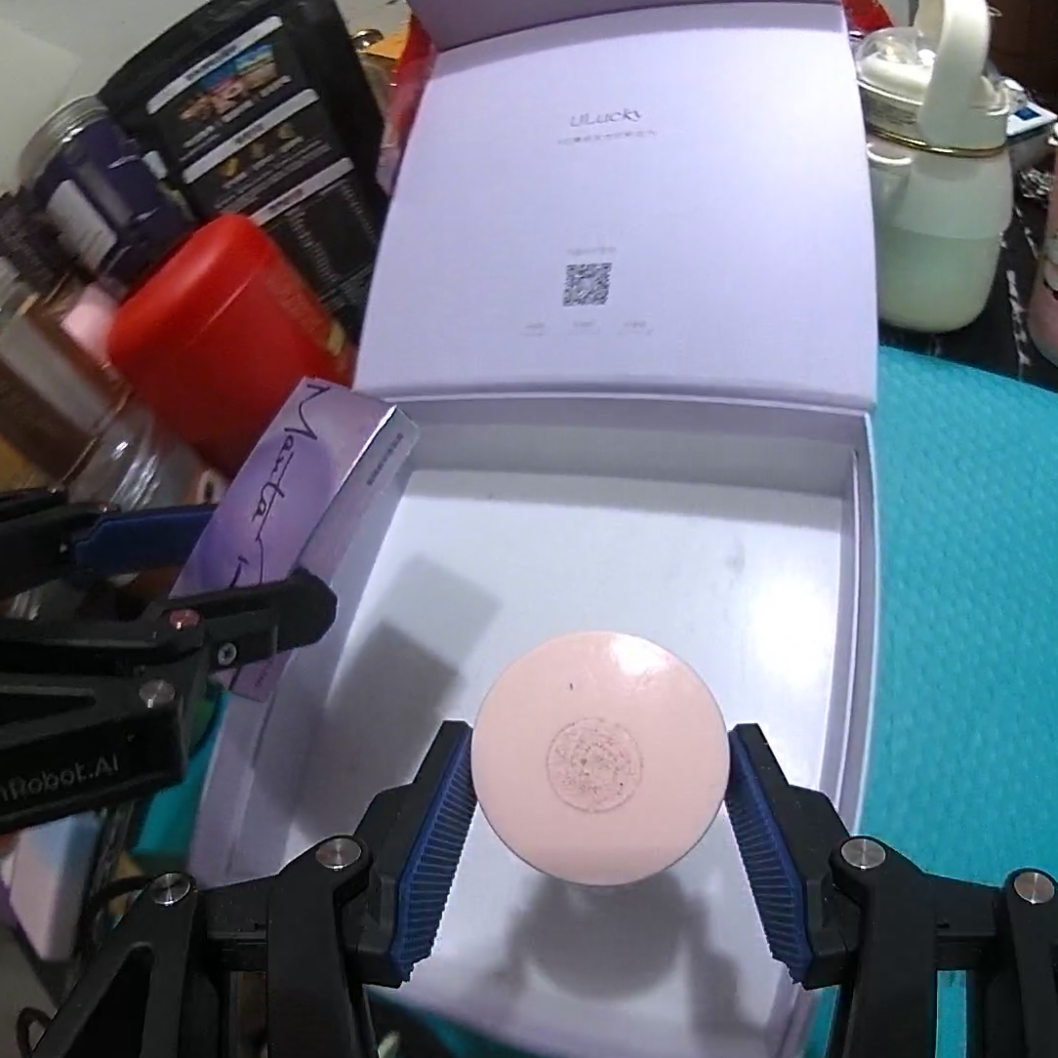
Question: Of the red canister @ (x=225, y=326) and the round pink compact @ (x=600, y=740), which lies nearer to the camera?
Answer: round pink compact

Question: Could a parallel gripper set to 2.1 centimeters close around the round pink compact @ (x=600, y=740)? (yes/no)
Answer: No.

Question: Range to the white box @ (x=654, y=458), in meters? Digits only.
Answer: 0.251

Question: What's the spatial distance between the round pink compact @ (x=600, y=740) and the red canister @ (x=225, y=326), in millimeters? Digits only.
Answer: 242

